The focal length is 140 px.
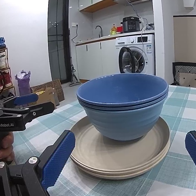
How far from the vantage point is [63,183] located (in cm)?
18.4

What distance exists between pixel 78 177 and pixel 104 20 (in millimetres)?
3128

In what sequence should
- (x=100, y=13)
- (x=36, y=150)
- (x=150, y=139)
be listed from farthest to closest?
(x=100, y=13) > (x=36, y=150) > (x=150, y=139)

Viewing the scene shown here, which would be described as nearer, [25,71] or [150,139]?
[150,139]

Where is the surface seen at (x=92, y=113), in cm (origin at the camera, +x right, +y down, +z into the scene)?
(-0.8, 2.3, 19.9)

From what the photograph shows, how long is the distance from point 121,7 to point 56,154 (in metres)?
2.928

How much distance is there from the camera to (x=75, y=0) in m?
2.495

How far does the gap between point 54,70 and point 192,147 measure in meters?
2.847

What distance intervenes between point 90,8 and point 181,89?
286.7cm

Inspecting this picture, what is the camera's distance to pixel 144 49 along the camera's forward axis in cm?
162.2

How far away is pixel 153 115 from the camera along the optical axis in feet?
0.632

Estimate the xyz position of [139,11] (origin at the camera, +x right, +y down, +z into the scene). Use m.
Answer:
(0.679, -1.641, 2.061)

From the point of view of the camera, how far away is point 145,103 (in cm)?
17.1

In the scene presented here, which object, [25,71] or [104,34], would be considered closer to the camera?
[25,71]

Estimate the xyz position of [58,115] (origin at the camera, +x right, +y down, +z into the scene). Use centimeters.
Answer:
(-13.7, 5.9, 44.8)

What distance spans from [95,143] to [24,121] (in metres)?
0.147

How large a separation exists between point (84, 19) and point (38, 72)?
1.869m

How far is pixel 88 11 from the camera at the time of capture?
2763mm

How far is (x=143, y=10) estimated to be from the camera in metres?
1.995

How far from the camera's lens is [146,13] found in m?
1.971

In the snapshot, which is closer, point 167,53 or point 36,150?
point 36,150

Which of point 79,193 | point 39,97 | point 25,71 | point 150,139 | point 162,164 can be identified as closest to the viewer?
point 79,193

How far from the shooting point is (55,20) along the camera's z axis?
238.9 centimetres
